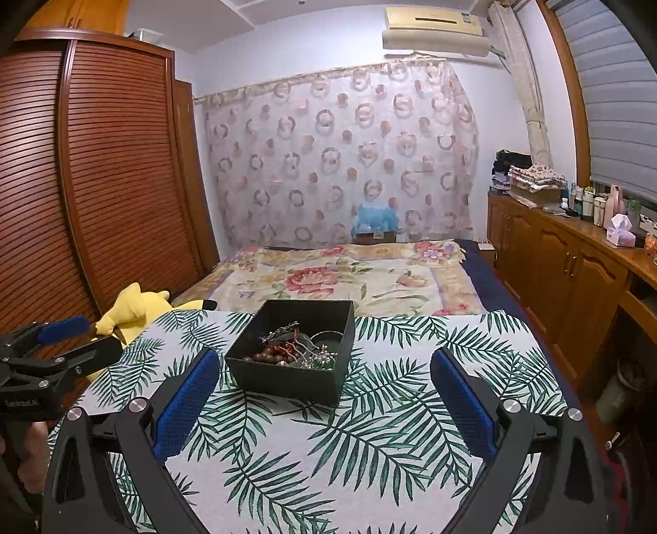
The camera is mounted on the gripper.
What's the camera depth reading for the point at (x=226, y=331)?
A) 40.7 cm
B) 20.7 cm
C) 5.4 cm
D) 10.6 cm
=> A) 40.7 cm
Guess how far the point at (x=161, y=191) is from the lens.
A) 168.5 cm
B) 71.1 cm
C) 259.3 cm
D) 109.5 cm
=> D) 109.5 cm
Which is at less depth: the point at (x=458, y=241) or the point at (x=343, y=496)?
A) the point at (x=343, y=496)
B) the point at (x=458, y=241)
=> A) the point at (x=343, y=496)
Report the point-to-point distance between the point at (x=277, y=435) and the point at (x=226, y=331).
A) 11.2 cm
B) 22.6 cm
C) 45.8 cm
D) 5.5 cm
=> B) 22.6 cm
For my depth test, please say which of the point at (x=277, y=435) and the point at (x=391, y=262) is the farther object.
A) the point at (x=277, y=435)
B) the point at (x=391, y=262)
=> B) the point at (x=391, y=262)
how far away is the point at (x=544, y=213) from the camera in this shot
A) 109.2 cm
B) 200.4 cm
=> A) 109.2 cm
